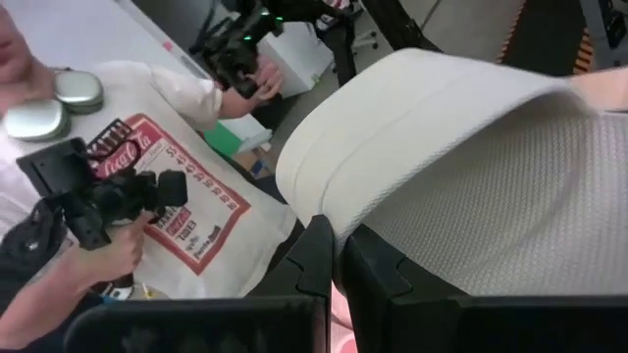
Straight-line distance, the spot at (430, 184) to the spot at (443, 15) in inches? Round it. Answer in JSON. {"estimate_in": 127}
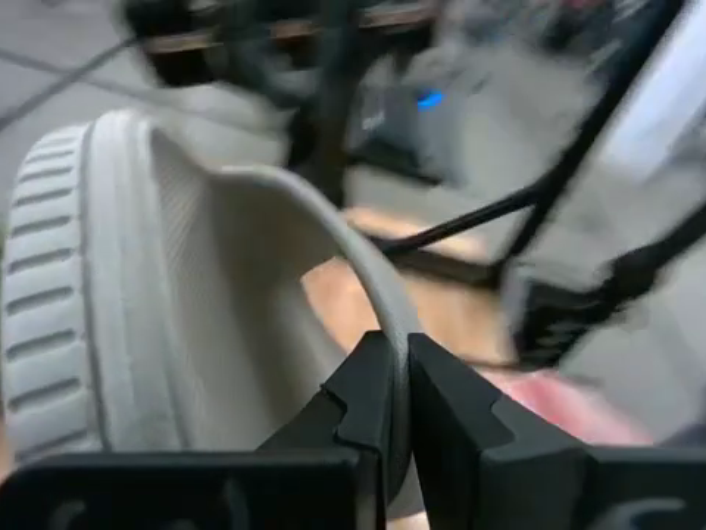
Straight-line distance, the spot at (508, 270) to the spot at (512, 245) in inches? Round it. Answer in JSON. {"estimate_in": 2}
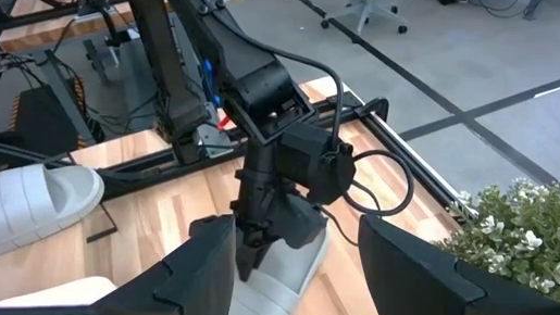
Straight-line distance, the spot at (499, 172) to the spot at (362, 86) in inches? Round it. Answer in JSON. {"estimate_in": 39}
